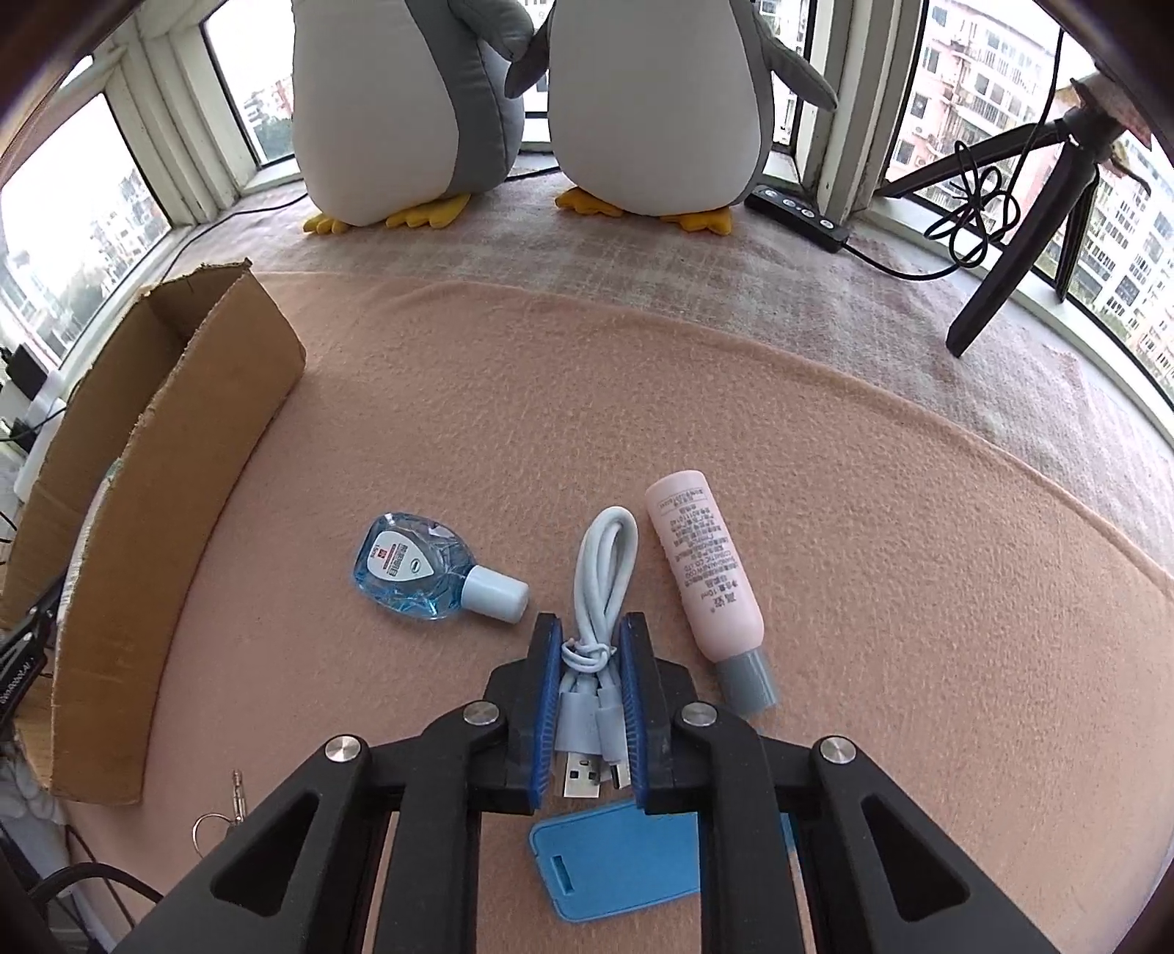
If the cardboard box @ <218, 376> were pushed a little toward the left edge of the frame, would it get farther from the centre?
Yes.
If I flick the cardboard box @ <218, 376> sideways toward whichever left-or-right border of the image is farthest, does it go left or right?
Right.
